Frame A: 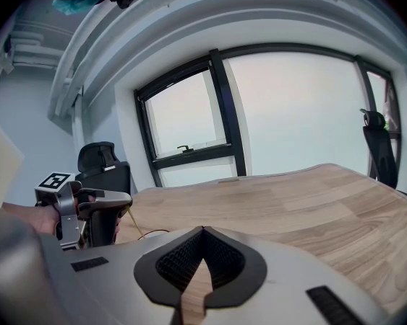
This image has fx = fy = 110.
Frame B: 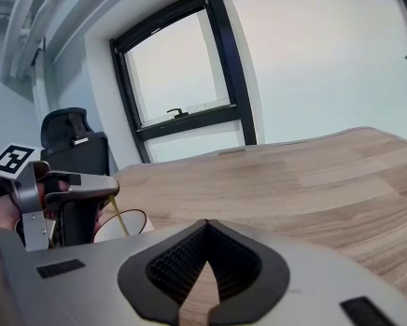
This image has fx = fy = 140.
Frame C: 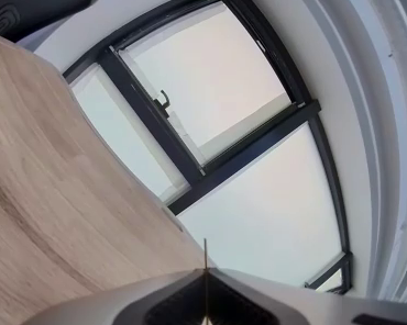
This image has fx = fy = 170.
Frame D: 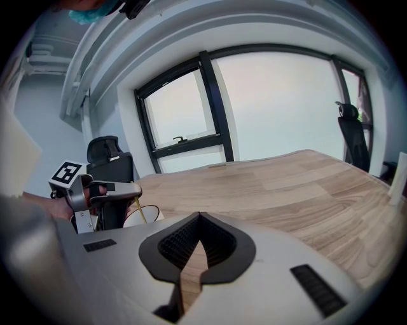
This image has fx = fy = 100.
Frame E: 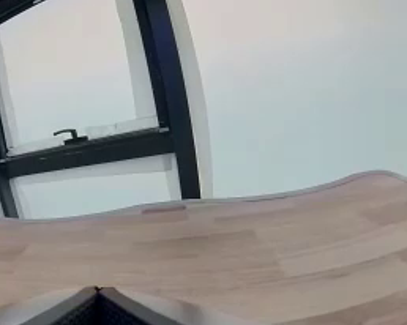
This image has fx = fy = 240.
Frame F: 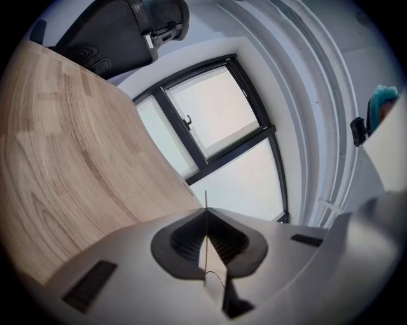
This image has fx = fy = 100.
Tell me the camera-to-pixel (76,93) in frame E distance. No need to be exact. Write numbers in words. Thirty-six inches
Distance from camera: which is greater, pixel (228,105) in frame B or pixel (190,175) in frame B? Pixel (228,105) in frame B
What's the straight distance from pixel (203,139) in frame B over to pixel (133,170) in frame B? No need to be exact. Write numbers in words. Twenty-one inches
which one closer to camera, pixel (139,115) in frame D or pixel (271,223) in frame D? Pixel (271,223) in frame D
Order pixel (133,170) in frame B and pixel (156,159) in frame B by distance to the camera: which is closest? Pixel (133,170) in frame B
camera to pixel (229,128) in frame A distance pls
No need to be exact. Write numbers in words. Thirty-three inches
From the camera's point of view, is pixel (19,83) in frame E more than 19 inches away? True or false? True
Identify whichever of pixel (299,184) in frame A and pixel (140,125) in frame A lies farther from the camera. Pixel (140,125) in frame A
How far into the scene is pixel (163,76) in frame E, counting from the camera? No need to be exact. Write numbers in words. Thirty-three inches
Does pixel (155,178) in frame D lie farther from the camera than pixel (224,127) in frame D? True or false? False
